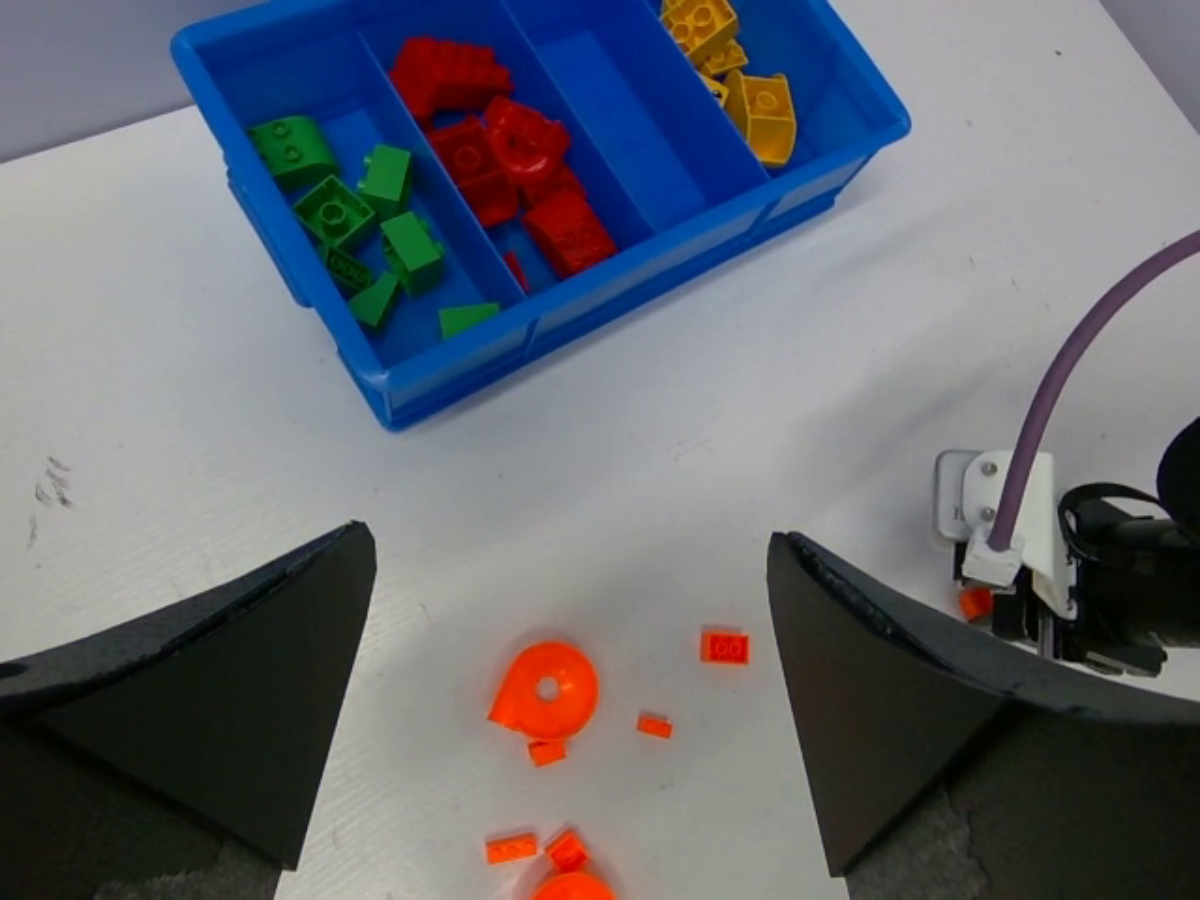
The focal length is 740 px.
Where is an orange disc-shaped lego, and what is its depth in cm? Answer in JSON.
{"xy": [548, 694], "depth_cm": 37.0}
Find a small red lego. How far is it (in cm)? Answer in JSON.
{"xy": [565, 225], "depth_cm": 40.5}
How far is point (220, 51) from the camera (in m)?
0.34
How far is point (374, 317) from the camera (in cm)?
38.8
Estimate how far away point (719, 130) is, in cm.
43.2
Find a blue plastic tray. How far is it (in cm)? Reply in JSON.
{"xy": [681, 192], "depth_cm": 47.0}
